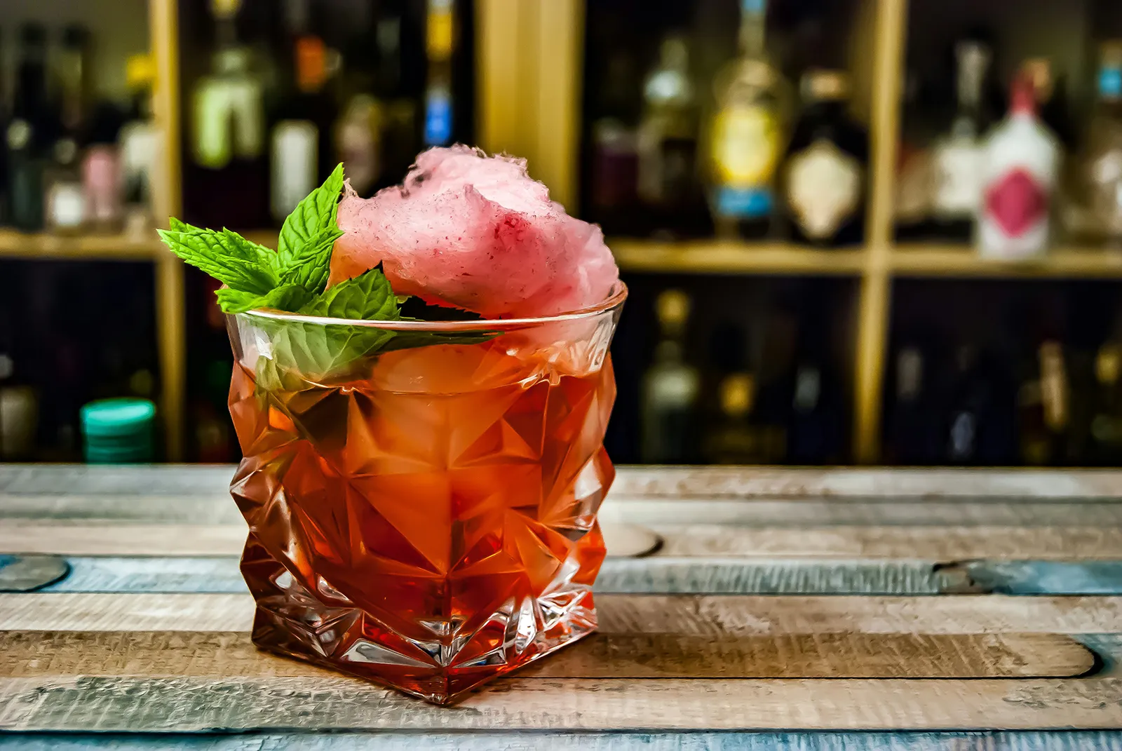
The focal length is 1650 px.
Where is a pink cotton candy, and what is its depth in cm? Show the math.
Pixel: (475, 238)
Edges: (340, 213), (618, 270)
Size in pixels = √((618 - 340)² + (270 - 213)²) = 284 px
Physical size ≈ 6.7 cm
Distance from the camera = focal length × physical size / size in pixels = 1650 × 6.7 / 284 = 38.9 cm
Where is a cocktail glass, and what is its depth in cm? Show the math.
Pixel: (423, 489)
Edges: (245, 577), (611, 399)
Size in pixels = √((611 - 245)² + (577 - 399)²) = 407 px
Physical size ≈ 9.9 cm
Distance from the camera = focal length × physical size / size in pixels = 1650 × 9.9 / 407 = 40.1 cm
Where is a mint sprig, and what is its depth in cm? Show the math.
Pixel: (303, 292)
Edges: (171, 220), (478, 341)
Size in pixels = √((478 - 171)² + (341 - 220)²) = 330 px
Physical size ≈ 7.8 cm
Distance from the camera = focal length × physical size / size in pixels = 1650 × 7.8 / 330 = 39.0 cm
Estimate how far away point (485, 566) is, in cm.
40.2
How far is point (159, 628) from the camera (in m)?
0.428
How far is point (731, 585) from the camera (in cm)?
46.5
